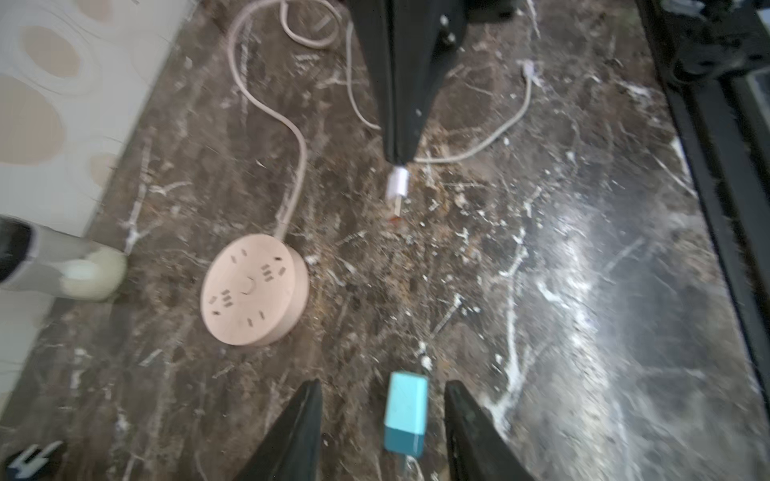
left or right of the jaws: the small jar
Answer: left
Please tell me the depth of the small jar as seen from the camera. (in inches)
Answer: 11.3 inches
